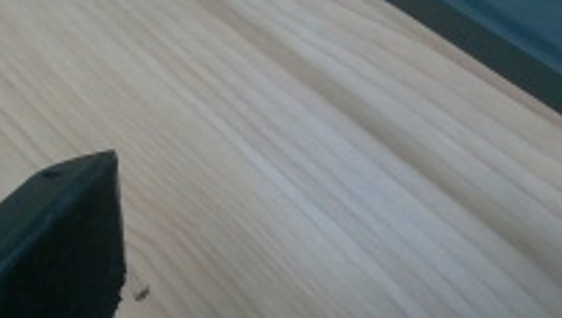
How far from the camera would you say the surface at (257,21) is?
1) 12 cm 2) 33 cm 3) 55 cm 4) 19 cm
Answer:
4) 19 cm
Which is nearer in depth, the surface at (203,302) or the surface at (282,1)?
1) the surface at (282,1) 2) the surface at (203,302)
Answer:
2) the surface at (203,302)
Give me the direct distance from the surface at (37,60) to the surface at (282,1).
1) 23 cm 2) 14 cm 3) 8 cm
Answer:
3) 8 cm
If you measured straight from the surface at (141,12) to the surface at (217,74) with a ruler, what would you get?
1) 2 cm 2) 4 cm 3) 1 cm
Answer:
2) 4 cm
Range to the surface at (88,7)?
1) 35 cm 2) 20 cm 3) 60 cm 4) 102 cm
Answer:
2) 20 cm
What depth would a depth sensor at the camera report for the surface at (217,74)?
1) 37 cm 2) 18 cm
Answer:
2) 18 cm
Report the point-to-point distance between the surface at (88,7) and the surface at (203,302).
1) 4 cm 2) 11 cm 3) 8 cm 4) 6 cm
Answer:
2) 11 cm
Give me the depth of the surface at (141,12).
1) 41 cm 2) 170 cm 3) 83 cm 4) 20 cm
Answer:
4) 20 cm
